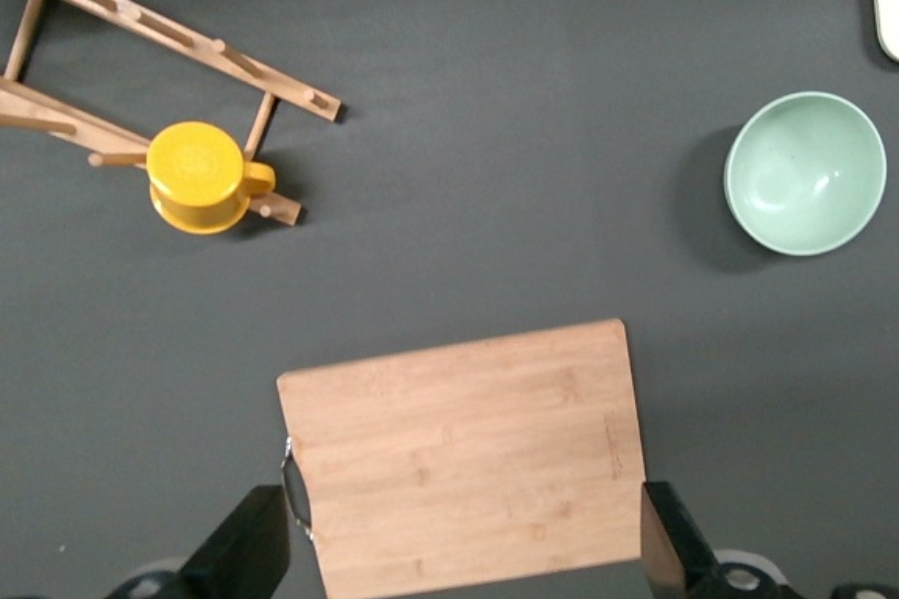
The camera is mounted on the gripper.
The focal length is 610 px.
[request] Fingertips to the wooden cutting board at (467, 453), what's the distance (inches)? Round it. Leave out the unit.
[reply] 17
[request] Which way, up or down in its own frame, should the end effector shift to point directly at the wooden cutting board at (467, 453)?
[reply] down
